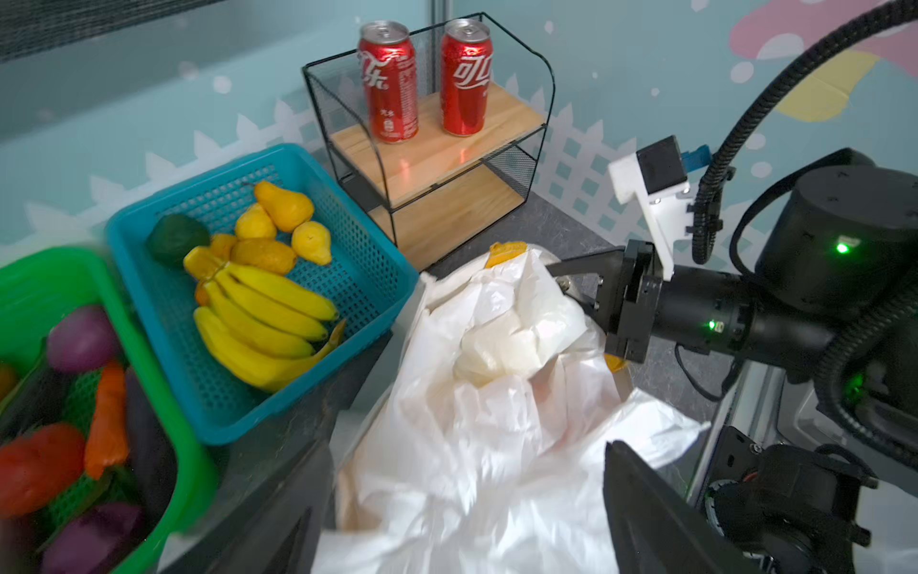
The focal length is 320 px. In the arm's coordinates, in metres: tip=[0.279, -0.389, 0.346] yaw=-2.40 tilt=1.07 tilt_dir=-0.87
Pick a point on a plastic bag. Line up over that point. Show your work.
Plastic bag: at (476, 448)
Spot straight below the gripper: (448, 487)
Error right in the picture: about 0.016 m
Error up in the picture: about 0.018 m
Picture right, in the arm's axes = (cos(yaw), sin(yaw)) = (cos(-2.40), sin(-2.40)) = (-0.737, -0.675)
Picture up, in the arm's axes = (-sin(yaw), cos(yaw)) = (0.675, -0.737)
Move = error right * picture right + error up * picture up = 0.016 * (-0.737, -0.675) + 0.018 * (0.675, -0.737) = (0.000, -0.024) m
New position = tip + move = (0.279, -0.389) + (0.000, -0.024) = (0.279, -0.413) m
Length of the move = sqrt(0.000^2 + (-0.024)^2) = 0.024 m
Already lined up (within 0.02 m)? 0.024 >= 0.02, so no
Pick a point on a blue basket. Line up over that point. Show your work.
Blue basket: at (378, 278)
Spot straight below the gripper: (448, 487)
Error right in the picture: about -0.100 m
Error up in the picture: about 0.257 m
Picture right, in the arm's axes = (cos(yaw), sin(yaw)) = (cos(-2.40), sin(-2.40)) = (-0.737, -0.675)
Picture up, in the arm's axes = (-sin(yaw), cos(yaw)) = (0.675, -0.737)
Move = error right * picture right + error up * picture up = -0.100 * (-0.737, -0.675) + 0.257 * (0.675, -0.737) = (0.247, -0.122) m
New position = tip + move = (0.279, -0.389) + (0.247, -0.122) = (0.526, -0.511) m
Length of the move = sqrt(0.247^2 + (-0.122)^2) = 0.275 m
Already lined up (within 0.02 m)? 0.275 >= 0.02, so no
